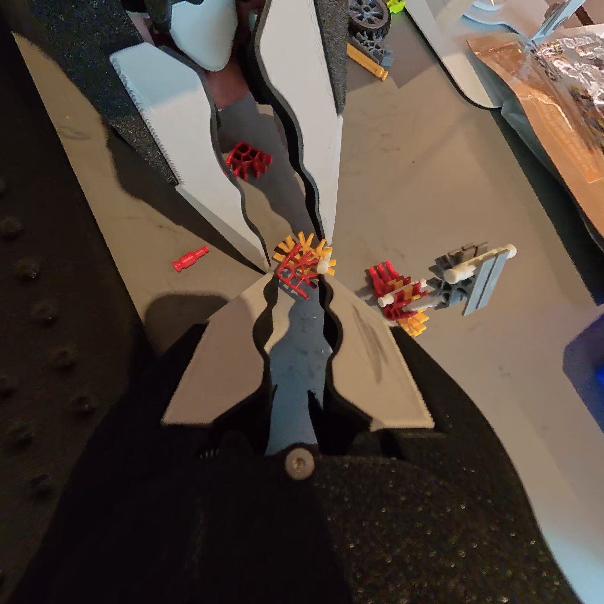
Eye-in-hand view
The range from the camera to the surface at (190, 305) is 14 centimetres.
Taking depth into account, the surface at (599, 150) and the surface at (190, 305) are 35 centimetres apart.
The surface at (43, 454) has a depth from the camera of 10 centimetres.
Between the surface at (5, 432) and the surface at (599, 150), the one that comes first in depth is the surface at (5, 432).
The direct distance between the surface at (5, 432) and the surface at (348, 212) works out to 20 centimetres.
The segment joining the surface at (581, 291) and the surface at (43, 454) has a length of 35 centimetres.
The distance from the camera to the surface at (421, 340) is 17 centimetres.
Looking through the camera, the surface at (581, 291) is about 20 centimetres away.
